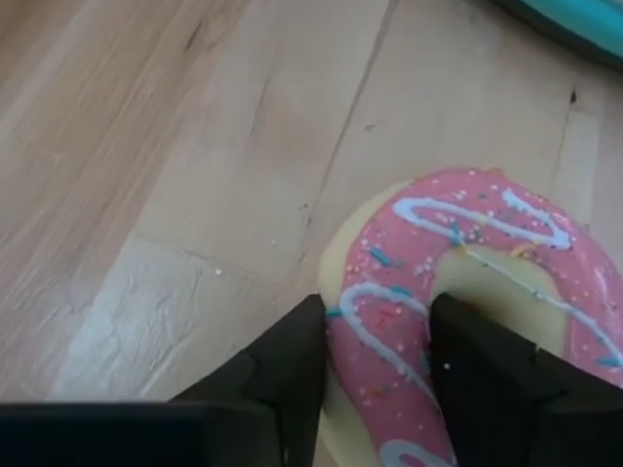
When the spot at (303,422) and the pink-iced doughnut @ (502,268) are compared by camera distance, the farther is the pink-iced doughnut @ (502,268).
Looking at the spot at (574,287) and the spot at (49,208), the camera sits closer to the spot at (574,287).
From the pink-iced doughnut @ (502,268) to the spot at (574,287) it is 1.7 centimetres.
